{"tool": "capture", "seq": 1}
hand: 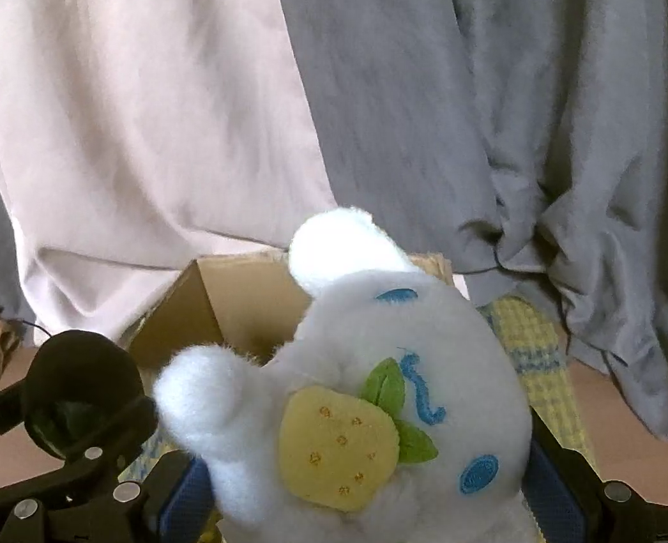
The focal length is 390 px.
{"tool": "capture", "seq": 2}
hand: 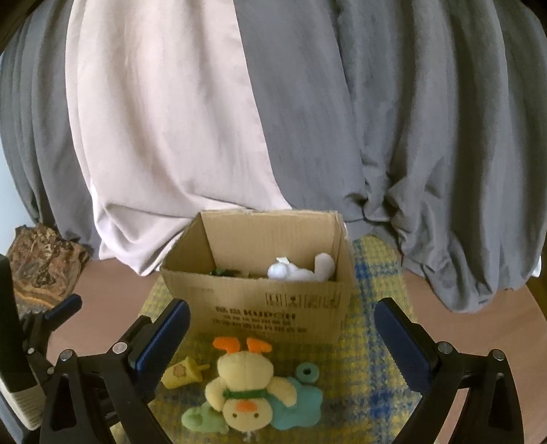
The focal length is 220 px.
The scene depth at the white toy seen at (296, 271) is 34.7 cm.
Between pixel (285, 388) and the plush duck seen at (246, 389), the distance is 4.7 cm.
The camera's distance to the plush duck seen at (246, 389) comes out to 20.1 cm.
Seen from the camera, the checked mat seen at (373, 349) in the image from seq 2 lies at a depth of 27.5 cm.
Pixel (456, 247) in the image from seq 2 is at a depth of 34.8 cm.
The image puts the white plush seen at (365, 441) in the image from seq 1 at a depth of 7.6 cm.
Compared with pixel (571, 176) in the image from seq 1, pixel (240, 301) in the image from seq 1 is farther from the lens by 8.7 cm.
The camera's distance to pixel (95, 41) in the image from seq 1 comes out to 32.1 cm.
